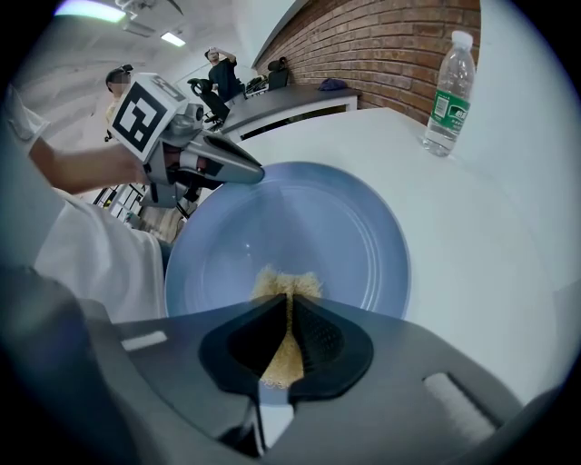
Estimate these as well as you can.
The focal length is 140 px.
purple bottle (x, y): not visible
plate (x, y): (310,227)
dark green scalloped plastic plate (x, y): dark green scalloped plastic plate not visible
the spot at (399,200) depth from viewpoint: 148 mm
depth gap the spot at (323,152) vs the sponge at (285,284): 113 mm
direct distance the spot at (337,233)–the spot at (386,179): 119 mm
